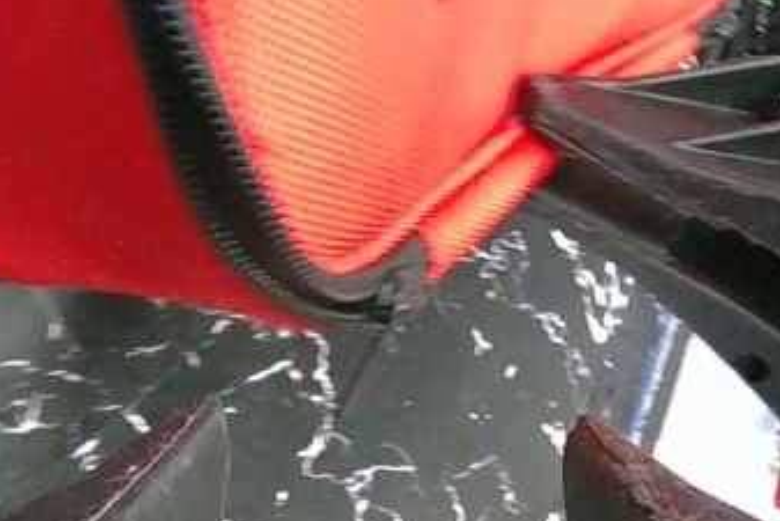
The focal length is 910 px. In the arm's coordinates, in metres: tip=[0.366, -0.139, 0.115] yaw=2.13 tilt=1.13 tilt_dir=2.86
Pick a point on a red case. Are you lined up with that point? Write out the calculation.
Red case: pixel (174, 26)
Going straight down, the gripper lands at: (27, 354)
Gap right in the image ≈ -0.040 m, ignoring height (the point only appears right of the landing spot because of the viewpoint)
Gap up in the image ≈ 0.061 m
Image right, in the arm's axes = (cos(yaw), sin(yaw)) = (cos(2.13), sin(2.13)) = (-0.531, 0.848)
Image up, in the arm's axes = (-sin(yaw), cos(yaw)) = (-0.848, -0.531)
Move = gap right × image right + gap up × image up = -0.040 × (-0.531, 0.848) + 0.061 × (-0.848, -0.531) = (-0.030, -0.066) m
Goal = tip + move = (0.366, -0.139) + (-0.030, -0.066) = (0.336, -0.205) m
Distance to move = √((-0.030)² + (-0.066)²) = 0.072 m
Lined up (within 0.02 m)? 0.072 ≥ 0.02, so no
